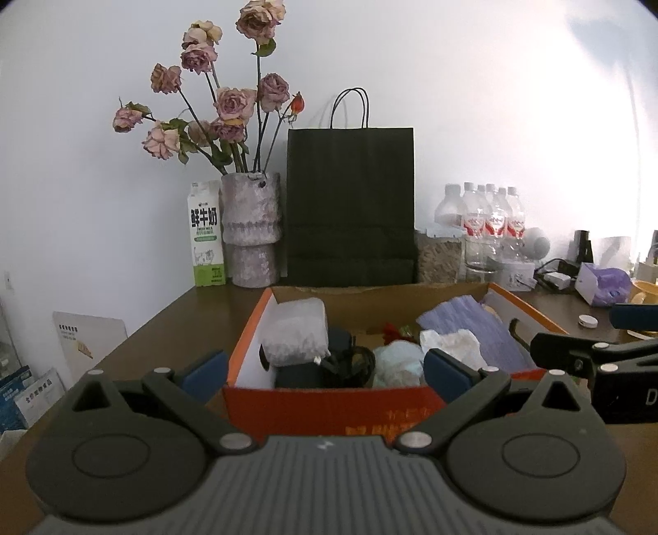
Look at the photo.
Which of the two, the spot at (208, 278) or the spot at (377, 157), is further from the camera? Reply in plain English.
The more distant is the spot at (208, 278).
Which of the two, the spot at (96, 279) or the spot at (435, 184), is further from the camera? Reply in plain English.
The more distant is the spot at (96, 279).
What's the depth of the spot at (105, 80) in this frame? Reply in plain English.
616mm, roughly.
How far is the spot at (466, 38) from where the picture was taken? Reply in plain English.
The camera is 556mm from the spot at (466, 38).
What's the range from the camera to the spot at (412, 118)? Reply in plain English.
The depth is 636mm.
